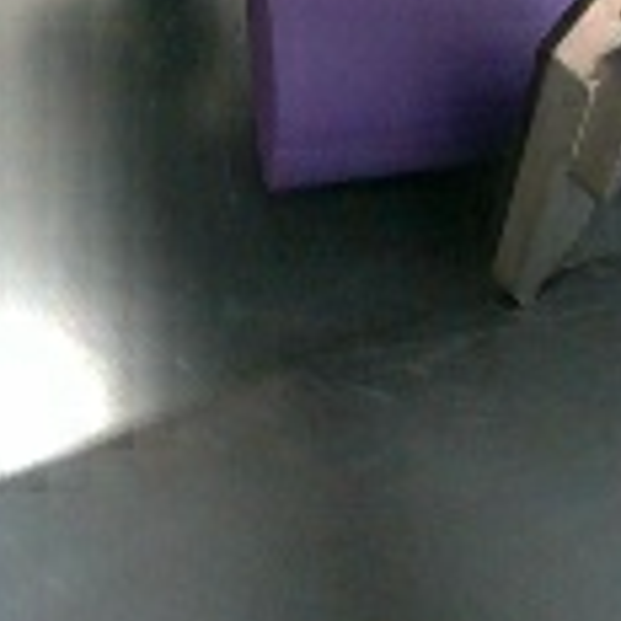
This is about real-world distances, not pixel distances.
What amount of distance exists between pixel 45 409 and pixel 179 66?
55 mm

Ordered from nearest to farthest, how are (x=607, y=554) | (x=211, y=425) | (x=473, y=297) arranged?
(x=607, y=554)
(x=211, y=425)
(x=473, y=297)

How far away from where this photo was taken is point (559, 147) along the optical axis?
0.12 m

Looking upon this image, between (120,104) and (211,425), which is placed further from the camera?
(120,104)

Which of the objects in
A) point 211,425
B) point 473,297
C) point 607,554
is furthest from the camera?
point 473,297

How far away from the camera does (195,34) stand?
0.16 metres

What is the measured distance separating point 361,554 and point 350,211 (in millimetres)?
65

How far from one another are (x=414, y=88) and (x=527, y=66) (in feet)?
0.06

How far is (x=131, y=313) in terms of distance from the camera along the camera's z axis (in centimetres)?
13.9

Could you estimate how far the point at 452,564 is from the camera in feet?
0.29

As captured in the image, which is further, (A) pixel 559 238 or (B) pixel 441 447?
(A) pixel 559 238

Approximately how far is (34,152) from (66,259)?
18mm

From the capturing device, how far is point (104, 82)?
15.3 centimetres

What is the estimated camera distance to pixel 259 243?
145 mm

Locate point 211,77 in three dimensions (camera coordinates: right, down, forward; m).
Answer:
(-0.019, -0.033, 0.156)

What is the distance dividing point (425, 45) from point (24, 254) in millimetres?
72

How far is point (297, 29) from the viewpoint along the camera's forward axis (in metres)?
0.12

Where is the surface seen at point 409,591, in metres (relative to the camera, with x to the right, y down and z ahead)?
(0.010, 0.021, 0.087)

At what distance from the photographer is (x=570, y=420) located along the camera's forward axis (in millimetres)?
105

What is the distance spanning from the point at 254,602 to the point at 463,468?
0.03m

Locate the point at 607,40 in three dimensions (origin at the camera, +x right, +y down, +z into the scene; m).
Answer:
(0.040, -0.028, 0.112)

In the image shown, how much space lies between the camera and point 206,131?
5.98 inches
